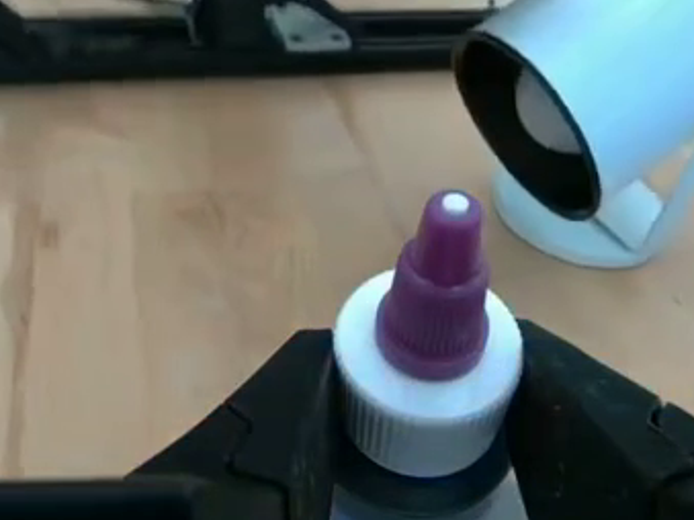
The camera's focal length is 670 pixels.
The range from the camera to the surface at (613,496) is 6.7 cm.
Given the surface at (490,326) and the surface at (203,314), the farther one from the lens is the surface at (203,314).
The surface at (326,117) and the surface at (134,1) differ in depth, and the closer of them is the surface at (326,117).
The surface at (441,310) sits 8.1 cm from the camera.
